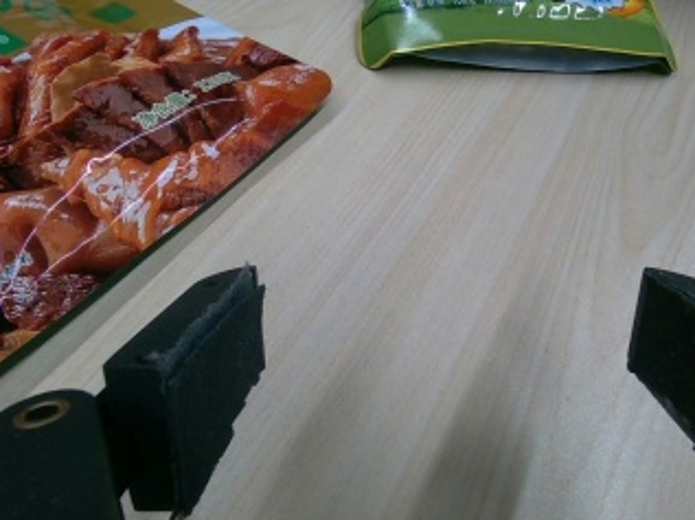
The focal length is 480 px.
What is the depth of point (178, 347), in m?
0.065
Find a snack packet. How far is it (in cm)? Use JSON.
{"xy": [533, 36], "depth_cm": 19.7}
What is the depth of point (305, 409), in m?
0.125
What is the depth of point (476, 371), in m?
0.135
